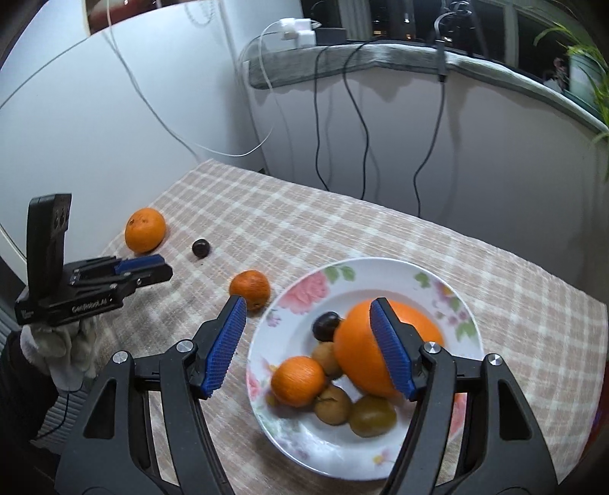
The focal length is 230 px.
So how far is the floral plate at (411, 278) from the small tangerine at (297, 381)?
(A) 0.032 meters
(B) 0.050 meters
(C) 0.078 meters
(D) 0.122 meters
(D) 0.122 meters
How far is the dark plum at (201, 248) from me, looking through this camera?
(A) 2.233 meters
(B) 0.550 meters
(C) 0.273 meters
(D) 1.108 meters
(C) 0.273 meters
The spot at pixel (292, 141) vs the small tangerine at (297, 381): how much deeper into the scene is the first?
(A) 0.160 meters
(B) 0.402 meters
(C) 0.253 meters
(B) 0.402 meters
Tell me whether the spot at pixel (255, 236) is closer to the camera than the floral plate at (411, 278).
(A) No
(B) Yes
(A) No
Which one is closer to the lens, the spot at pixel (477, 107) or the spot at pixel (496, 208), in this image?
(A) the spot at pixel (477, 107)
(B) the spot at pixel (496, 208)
(A) the spot at pixel (477, 107)
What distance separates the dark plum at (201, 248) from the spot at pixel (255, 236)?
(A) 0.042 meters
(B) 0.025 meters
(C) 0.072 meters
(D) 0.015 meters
(C) 0.072 meters
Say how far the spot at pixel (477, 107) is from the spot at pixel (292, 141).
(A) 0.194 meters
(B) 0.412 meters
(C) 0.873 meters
(B) 0.412 meters
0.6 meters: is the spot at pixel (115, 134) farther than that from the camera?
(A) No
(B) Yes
(A) No
